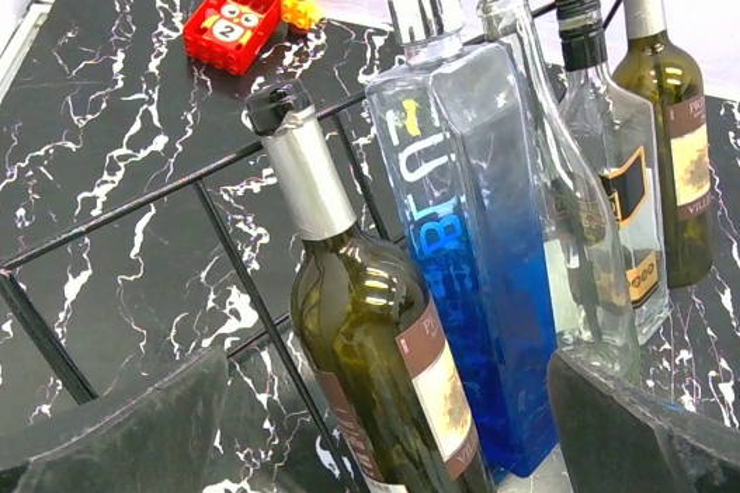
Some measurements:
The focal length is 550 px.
Relative to the camera, the silver cap seen at (424,14) sits at a depth of 25.5 cm.
The fingertips would draw even with the bottle seen at (365,319) after a forward move of 7.7 cm.
To be in line with the bottle seen at (365,319), the fingertips should slide 1.2 cm left.
